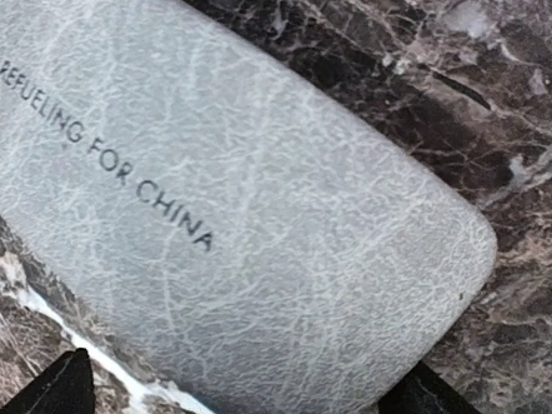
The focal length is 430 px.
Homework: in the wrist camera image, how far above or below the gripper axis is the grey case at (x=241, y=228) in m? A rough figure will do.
up by 0.04 m
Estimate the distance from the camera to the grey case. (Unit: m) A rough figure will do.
0.07 m
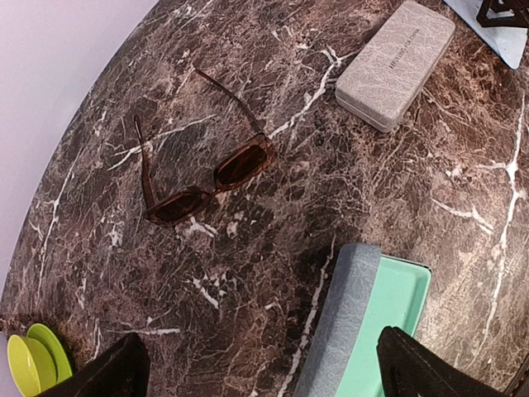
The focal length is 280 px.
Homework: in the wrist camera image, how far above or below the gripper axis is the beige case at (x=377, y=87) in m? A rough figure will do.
up by 0.09 m
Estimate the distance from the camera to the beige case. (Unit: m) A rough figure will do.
0.23 m
